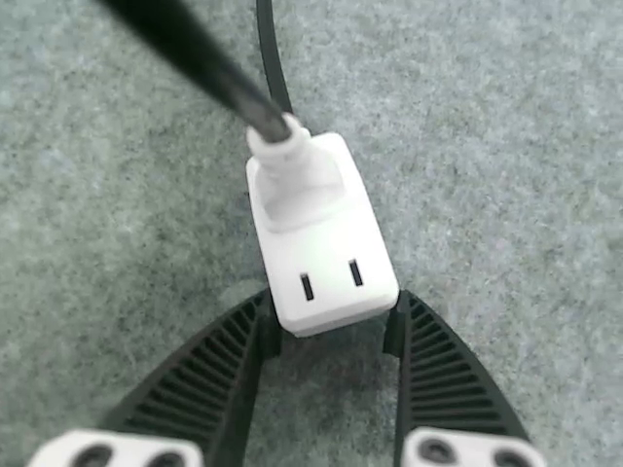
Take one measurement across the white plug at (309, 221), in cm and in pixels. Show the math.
True span: about 2.8 cm
Endpoints: (258, 237), (369, 203)
Apparent span = sqrt((369 - 258)^2 + (237 - 203)^2) = 116 px
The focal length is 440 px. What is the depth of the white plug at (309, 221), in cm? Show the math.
Depth = focal length * true span / apparent span = 440 * 2.8 / 116 = 10.6 cm
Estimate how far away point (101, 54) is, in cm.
14.2
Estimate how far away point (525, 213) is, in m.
0.14
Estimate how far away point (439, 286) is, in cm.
13.4
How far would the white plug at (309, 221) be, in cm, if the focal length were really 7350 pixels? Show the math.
Depth = focal length * true span / apparent span = 7350 * 2.8 / 116 = 177.4 cm
